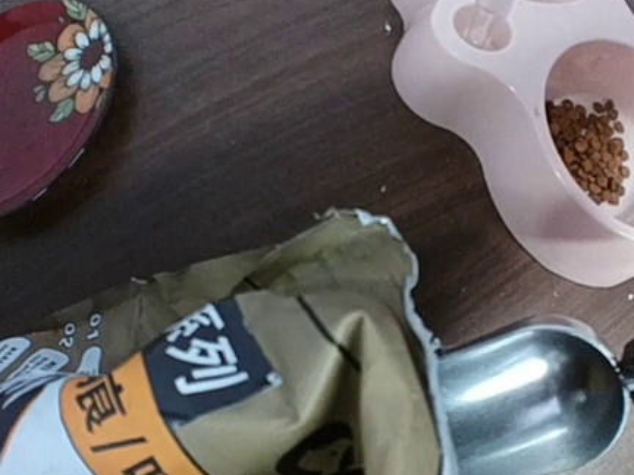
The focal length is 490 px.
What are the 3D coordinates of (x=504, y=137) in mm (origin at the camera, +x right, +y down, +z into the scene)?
(99, -55, 248)

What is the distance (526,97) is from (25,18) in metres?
0.327

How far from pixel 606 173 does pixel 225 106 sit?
0.239 m

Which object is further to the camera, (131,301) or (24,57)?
(24,57)

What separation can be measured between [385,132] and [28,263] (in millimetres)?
224

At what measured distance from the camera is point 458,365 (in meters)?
0.147

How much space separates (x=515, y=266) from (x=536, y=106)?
0.091 m

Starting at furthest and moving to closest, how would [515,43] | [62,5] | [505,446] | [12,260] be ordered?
1. [62,5]
2. [12,260]
3. [515,43]
4. [505,446]

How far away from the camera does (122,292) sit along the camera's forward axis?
0.835 ft

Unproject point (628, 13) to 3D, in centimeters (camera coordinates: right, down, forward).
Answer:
(19.3, -15.0, 25.1)

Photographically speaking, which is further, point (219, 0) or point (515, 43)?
point (219, 0)

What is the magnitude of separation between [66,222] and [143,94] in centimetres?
8.9

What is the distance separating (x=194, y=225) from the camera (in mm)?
267

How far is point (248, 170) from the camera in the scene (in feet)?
0.901

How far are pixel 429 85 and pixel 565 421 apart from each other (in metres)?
0.194

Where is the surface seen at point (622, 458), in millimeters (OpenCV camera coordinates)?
(181, 132, 234)

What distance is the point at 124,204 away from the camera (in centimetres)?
27.0

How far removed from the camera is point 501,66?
23.5cm

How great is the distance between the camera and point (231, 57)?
293mm

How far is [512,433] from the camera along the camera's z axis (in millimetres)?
139

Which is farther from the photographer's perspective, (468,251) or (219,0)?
(219,0)

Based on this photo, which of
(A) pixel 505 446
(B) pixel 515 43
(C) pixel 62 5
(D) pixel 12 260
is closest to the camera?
(A) pixel 505 446

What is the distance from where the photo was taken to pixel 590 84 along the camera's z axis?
27.6 centimetres
